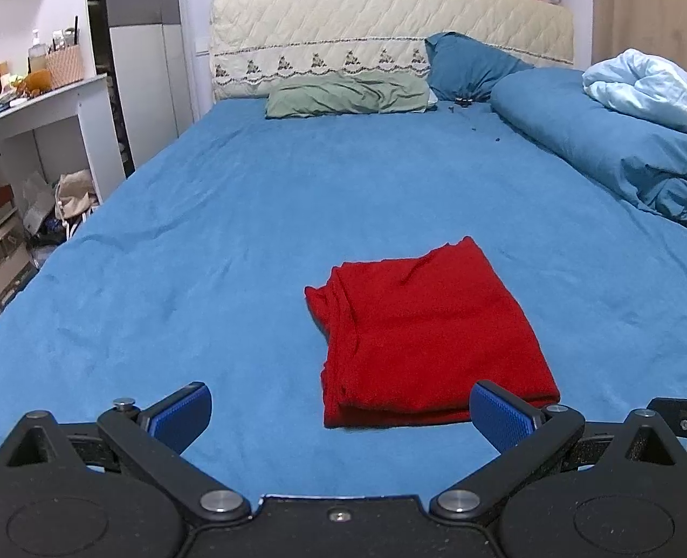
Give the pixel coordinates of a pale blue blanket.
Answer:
(664, 91)

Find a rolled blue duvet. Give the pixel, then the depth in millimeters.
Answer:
(625,162), 674 millimeters

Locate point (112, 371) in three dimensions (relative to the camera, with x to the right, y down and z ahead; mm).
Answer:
(-262, 103, 390)

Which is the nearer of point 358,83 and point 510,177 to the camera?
point 510,177

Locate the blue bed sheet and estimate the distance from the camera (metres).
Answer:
(238, 243), 0.612 metres

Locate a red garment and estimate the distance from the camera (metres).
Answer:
(425, 341), 0.417 metres

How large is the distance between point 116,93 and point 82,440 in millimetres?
1493

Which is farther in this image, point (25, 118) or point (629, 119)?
point (25, 118)

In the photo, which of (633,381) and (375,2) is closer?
(633,381)

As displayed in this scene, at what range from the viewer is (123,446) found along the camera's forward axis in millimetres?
73

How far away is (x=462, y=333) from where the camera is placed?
16.67 inches

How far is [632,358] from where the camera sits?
0.38m

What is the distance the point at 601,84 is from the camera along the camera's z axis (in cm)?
81.6

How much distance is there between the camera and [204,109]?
5.837 ft

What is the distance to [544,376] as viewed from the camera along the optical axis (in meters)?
0.37

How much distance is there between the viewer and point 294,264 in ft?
1.84

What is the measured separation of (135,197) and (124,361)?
1.636ft

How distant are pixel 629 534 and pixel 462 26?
193.9cm

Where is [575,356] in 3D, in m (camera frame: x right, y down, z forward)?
(0.266, 0.087, 0.396)

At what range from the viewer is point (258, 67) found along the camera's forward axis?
1.58m

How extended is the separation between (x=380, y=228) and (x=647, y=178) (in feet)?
1.98
